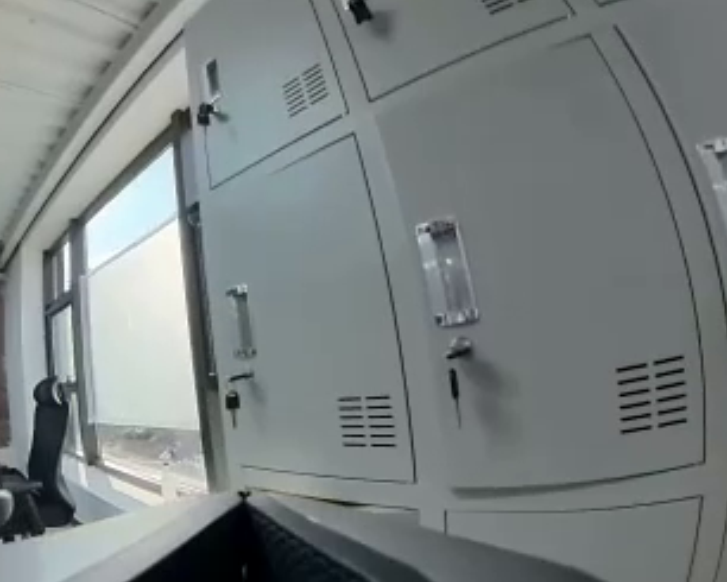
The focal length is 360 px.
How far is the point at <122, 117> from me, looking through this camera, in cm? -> 163.8 cm.
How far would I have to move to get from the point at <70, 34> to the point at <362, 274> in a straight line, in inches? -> 84.0 in.
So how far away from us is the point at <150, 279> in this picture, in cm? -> 197.5 cm.
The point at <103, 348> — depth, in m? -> 2.258 m.
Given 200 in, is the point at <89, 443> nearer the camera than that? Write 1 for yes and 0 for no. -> 1
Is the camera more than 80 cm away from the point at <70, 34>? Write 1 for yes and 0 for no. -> 1
